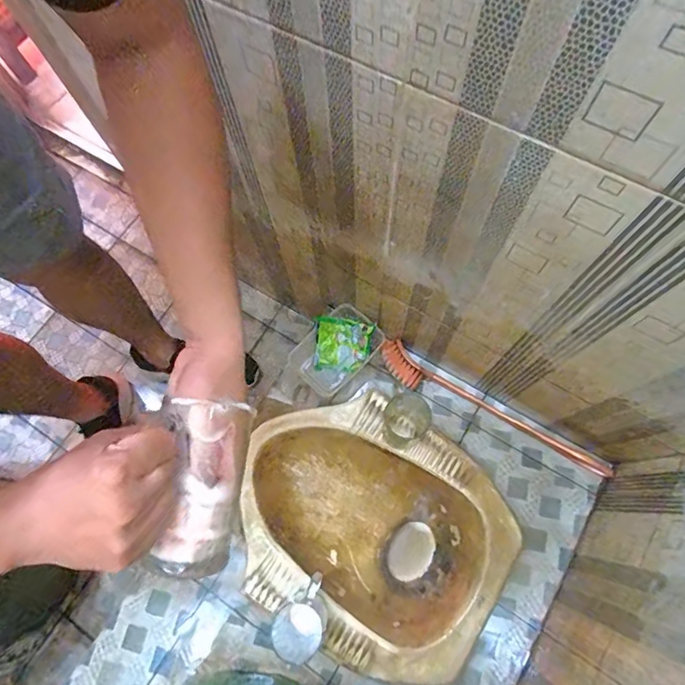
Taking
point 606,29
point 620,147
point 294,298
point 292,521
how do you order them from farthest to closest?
point 294,298 → point 292,521 → point 620,147 → point 606,29

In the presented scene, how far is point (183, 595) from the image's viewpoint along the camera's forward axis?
79.2 cm

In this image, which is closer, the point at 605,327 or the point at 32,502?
the point at 32,502

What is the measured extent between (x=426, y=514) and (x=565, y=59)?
810 millimetres

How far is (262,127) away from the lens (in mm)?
556

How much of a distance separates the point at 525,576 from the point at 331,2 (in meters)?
0.863

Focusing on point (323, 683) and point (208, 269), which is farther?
point (323, 683)

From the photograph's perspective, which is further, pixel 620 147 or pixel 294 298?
pixel 294 298

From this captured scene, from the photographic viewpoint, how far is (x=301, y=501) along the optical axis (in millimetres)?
867

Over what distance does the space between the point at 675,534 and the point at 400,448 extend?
1.319 feet

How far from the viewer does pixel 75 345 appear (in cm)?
114.9

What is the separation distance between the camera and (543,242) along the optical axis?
45.3 centimetres

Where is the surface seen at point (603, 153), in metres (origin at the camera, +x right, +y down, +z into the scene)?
(0.193, -0.140, 0.338)

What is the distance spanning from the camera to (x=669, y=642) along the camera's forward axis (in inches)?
19.72

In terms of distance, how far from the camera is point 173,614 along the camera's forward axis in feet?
2.576

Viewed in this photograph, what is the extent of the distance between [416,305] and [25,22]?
68.7cm

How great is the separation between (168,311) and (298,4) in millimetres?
901

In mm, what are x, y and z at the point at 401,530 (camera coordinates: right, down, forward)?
(120, 385, 939)

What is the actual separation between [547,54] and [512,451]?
701mm

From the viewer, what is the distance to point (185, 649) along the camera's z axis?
30.26 inches

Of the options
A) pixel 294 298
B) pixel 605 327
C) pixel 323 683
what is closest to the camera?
pixel 605 327

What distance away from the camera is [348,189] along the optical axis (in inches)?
22.56

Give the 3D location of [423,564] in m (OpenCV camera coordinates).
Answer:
(0.157, 0.428, 0.885)
